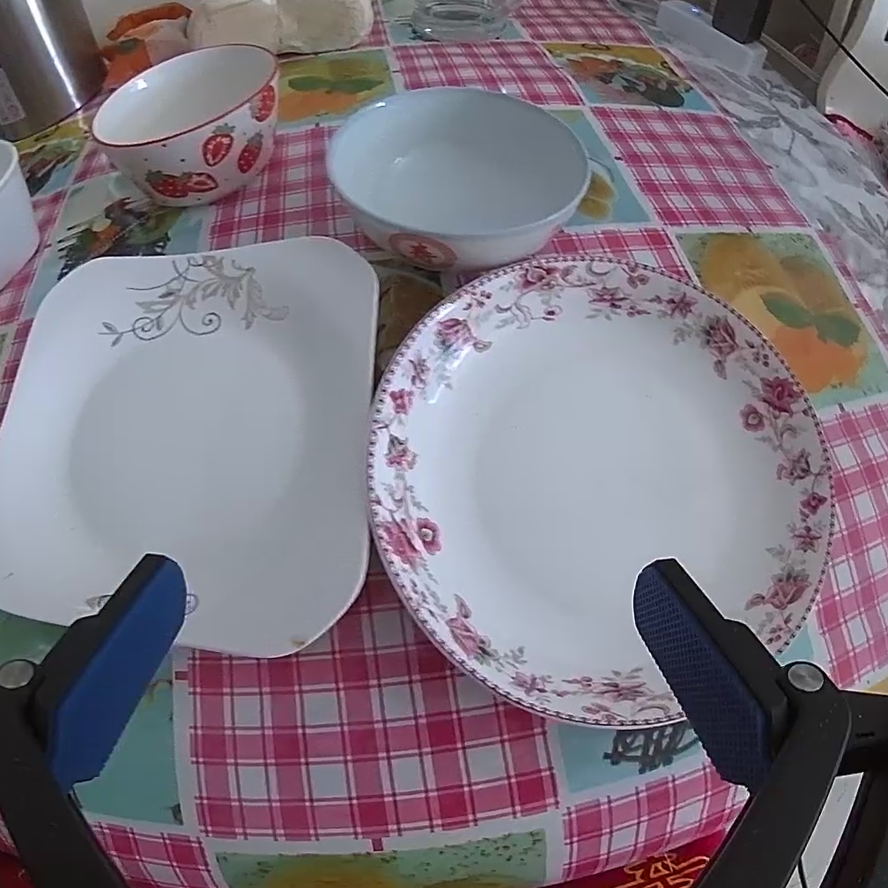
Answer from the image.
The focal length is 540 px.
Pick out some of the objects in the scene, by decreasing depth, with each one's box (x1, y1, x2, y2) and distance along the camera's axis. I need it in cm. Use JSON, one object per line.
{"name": "strawberry print bowl", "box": [91, 45, 278, 206], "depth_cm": 27.8}
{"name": "round floral plate", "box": [368, 258, 833, 728], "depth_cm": 20.5}

